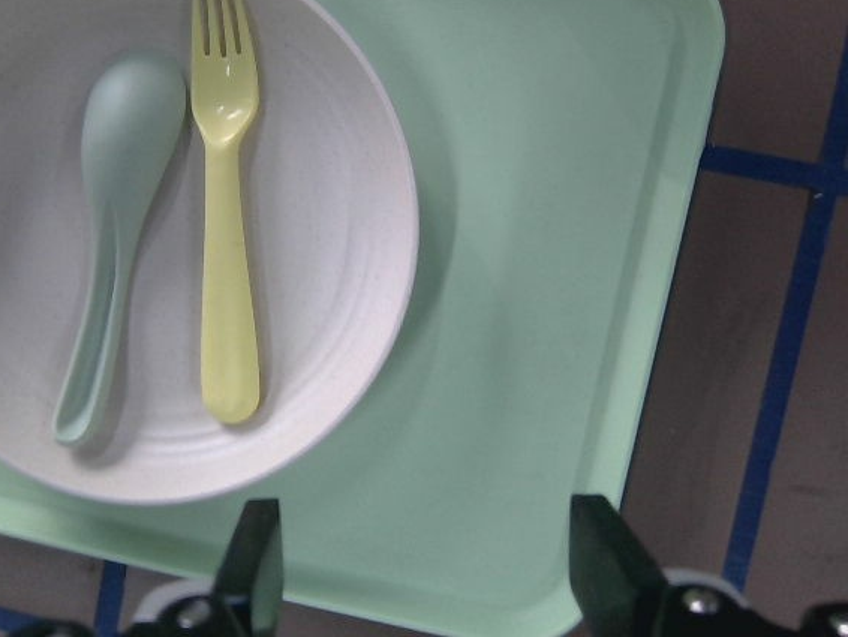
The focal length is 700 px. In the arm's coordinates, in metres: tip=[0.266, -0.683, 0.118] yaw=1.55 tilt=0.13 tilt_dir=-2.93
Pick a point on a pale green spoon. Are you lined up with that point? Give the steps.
Pale green spoon: pixel (137, 101)
Where the gripper would land: (414, 434)
Gap right in the image ≈ -0.098 m
Gap up in the image ≈ 0.126 m
Image right, in the arm's axes = (cos(yaw), sin(yaw)) = (cos(1.55), sin(1.55)) = (0.021, 1.000)
Image up, in the arm's axes = (-sin(yaw), cos(yaw)) = (-1.000, 0.021)
Move = gap right * image right + gap up * image up = -0.098 * (0.021, 1.000) + 0.126 * (-1.000, 0.021) = (-0.128, -0.095) m
New position = tip + move = (0.266, -0.683) + (-0.128, -0.095) = (0.138, -0.778) m
Distance to move = sqrt((-0.128)^2 + (-0.095)^2) = 0.159 m
Lined up (within 0.02 m)? 0.159 >= 0.02, so no
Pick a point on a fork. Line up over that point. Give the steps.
Fork: pixel (223, 89)
Where the gripper would land: (414, 434)
Gap right in the image ≈ -0.068 m
Gap up in the image ≈ 0.132 m
Image right, in the arm's axes = (cos(yaw), sin(yaw)) = (cos(1.55), sin(1.55)) = (0.021, 1.000)
Image up, in the arm's axes = (-sin(yaw), cos(yaw)) = (-1.000, 0.021)
Move = gap right * image right + gap up * image up = -0.068 * (0.021, 1.000) + 0.132 * (-1.000, 0.021) = (-0.133, -0.065) m
New position = tip + move = (0.266, -0.683) + (-0.133, -0.065) = (0.133, -0.748) m
Distance to move = sqrt((-0.133)^2 + (-0.065)^2) = 0.148 m
Lined up to begin with (within 0.02 m)? 0.148 >= 0.02, so no
